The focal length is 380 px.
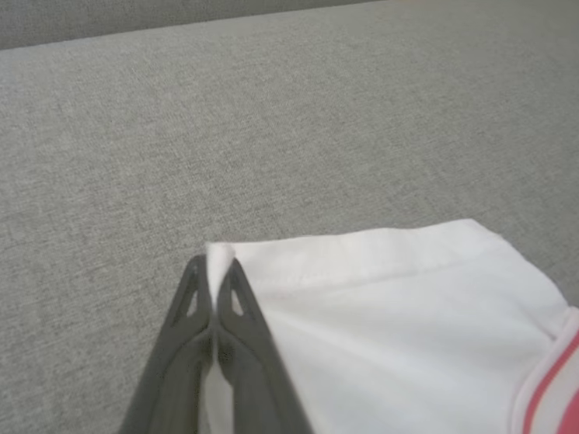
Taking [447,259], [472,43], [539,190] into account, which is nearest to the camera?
[447,259]

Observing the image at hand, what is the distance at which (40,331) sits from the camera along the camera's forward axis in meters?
0.102

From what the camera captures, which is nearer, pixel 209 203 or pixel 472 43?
pixel 209 203

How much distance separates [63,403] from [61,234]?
0.056m

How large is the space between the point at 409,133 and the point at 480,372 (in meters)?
0.112

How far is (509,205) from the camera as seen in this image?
0.633 feet

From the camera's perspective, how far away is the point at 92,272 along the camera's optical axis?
0.382 ft

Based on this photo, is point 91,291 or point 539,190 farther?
point 539,190

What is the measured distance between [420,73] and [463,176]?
0.242 feet

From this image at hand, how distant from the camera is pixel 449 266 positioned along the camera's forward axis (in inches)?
6.17

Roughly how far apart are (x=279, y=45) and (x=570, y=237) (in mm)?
171

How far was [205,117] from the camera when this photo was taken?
0.552 feet

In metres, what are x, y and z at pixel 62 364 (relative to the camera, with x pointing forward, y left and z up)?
(0.100, 0.067, -0.044)

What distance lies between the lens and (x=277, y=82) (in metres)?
0.195

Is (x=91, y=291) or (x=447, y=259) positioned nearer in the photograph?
(x=91, y=291)

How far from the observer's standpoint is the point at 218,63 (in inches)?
7.62

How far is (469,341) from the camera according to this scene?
140 millimetres

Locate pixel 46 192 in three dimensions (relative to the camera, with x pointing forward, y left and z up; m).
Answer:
(0.126, 0.089, 0.010)

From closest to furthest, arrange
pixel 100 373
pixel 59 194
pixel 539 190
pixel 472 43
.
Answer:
pixel 100 373
pixel 59 194
pixel 539 190
pixel 472 43

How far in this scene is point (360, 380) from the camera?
0.122m

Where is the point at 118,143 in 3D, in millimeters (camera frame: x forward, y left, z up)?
(147, 69, 31)

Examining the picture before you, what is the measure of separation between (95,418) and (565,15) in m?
0.432

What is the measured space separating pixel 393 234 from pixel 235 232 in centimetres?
6.3
